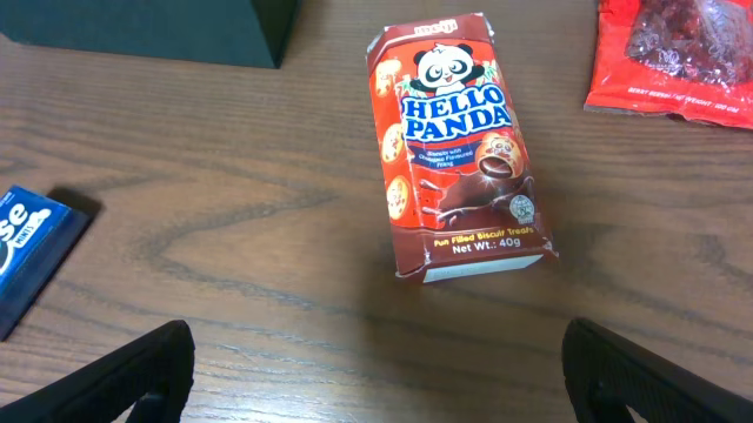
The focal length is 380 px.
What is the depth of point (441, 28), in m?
0.212
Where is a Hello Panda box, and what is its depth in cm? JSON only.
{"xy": [458, 148], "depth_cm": 18.6}
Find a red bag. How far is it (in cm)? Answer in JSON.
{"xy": [681, 59], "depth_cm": 21.8}
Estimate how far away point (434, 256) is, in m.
0.171
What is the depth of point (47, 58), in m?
0.274
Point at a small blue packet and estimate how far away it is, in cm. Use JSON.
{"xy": [28, 254], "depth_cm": 19.6}
